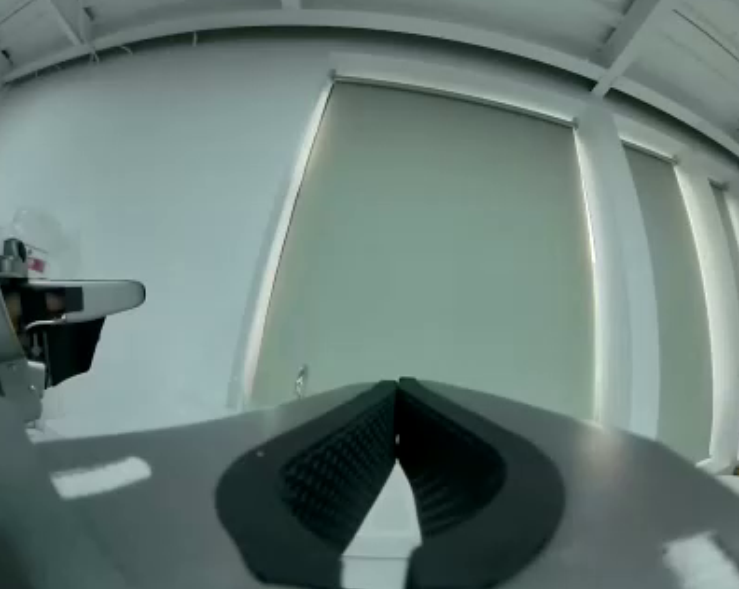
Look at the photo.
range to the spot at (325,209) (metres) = 1.24
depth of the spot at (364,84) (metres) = 1.37
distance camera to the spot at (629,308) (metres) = 1.01
